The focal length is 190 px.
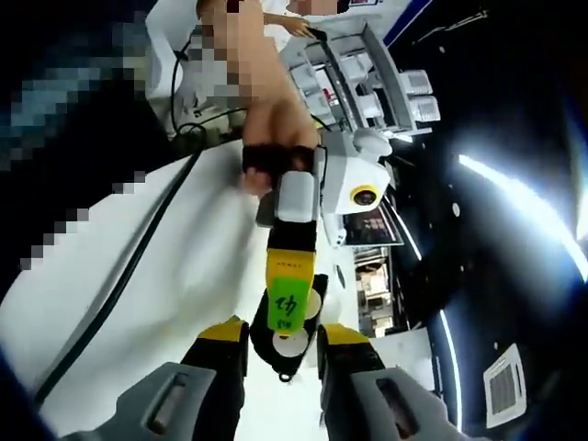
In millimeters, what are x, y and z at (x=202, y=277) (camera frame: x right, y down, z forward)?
(-62, 33, 130)

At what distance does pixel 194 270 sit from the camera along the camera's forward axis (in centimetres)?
12.4

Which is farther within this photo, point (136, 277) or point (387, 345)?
point (387, 345)

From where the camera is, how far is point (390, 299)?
15.830ft

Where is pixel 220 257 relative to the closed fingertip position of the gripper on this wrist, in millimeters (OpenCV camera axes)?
(-66, -34, 26)

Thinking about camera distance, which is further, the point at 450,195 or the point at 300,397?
the point at 450,195

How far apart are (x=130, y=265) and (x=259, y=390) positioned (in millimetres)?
162

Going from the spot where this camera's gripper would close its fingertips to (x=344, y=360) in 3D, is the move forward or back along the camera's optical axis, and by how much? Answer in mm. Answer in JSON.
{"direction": "back", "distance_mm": 60}

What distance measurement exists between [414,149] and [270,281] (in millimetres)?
4378

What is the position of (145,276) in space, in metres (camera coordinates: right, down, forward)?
(-0.081, 0.025, 0.087)

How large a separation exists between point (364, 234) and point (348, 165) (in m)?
0.609

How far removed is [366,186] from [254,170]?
101mm

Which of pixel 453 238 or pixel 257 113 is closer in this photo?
pixel 257 113

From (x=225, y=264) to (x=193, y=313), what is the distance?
2.14 inches

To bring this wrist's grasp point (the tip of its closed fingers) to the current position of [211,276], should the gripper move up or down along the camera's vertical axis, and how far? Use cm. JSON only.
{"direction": "up", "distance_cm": 2.2}

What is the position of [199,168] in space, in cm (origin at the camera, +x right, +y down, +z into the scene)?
(-7.5, -5.5, 14.9)

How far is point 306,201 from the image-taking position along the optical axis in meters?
0.113

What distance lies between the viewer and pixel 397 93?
1.452 m

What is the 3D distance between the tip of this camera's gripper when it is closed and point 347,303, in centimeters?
71.9

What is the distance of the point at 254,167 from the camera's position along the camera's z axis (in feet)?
0.562

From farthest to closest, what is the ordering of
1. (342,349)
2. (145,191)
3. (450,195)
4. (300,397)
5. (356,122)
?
(450,195) > (356,122) > (300,397) > (145,191) > (342,349)

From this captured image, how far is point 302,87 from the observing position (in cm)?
161.6

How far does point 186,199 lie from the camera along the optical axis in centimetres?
13.0

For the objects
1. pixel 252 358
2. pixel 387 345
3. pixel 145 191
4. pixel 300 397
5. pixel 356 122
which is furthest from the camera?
pixel 387 345

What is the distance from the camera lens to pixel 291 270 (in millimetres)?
104

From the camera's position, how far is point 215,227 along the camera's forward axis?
15.6cm

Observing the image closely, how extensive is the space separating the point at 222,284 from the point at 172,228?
0.062 metres
